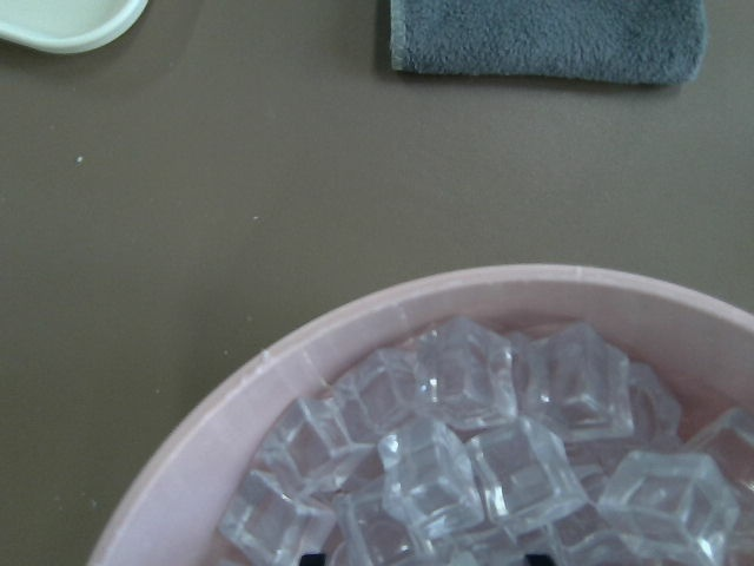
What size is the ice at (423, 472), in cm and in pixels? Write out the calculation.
Actual span ≈ 3.1 cm
Opposite edges: (410, 421), (440, 535)
Span in the image = sqrt((440 - 410)^2 + (535 - 421)^2) = 118 px
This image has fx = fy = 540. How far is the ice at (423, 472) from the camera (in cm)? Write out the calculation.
Depth = focal length * actual span / span in the image = 540 * 3.1 / 118 = 14.2 cm
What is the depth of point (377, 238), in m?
0.22
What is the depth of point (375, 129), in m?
0.22
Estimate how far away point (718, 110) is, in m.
0.22
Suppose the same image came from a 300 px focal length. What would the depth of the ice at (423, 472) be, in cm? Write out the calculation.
Depth = focal length * actual span / span in the image = 300 * 3.1 / 118 = 7.9 cm
